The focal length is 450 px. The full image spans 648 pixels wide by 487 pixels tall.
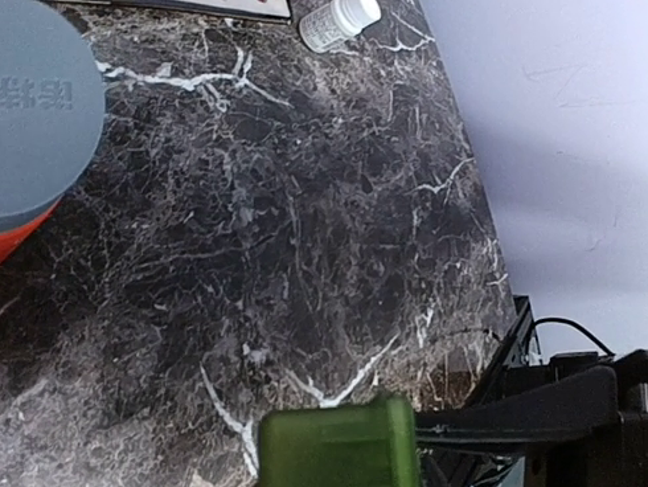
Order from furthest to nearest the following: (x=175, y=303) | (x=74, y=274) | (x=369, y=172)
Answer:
(x=369, y=172), (x=175, y=303), (x=74, y=274)

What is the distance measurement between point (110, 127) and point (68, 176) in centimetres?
13.8

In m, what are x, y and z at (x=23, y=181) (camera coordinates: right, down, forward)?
(-0.058, -0.012, 0.074)

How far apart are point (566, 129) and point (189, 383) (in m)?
0.590

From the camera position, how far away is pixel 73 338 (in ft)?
0.559

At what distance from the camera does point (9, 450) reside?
0.449 ft

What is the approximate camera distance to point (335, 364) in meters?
0.295

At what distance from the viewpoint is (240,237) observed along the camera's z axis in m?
0.254

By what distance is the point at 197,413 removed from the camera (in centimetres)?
20.9

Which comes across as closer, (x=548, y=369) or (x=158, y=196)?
(x=158, y=196)

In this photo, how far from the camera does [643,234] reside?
541 mm

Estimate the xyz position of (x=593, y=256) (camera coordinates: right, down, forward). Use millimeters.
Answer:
(399, 20, 594)

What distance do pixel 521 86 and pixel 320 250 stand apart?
1.511ft

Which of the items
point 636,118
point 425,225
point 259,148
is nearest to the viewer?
point 259,148

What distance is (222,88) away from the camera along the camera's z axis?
0.862 ft

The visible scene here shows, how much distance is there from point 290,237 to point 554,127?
18.97 inches

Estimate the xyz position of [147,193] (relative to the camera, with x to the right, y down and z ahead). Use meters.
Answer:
(-0.087, -0.024, 0.213)

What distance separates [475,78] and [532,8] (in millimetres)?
139

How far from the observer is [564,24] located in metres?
0.524

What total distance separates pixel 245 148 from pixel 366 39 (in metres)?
0.226

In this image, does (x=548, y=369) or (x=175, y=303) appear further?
(x=548, y=369)

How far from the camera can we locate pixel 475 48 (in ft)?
1.980

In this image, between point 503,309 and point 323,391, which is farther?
point 503,309
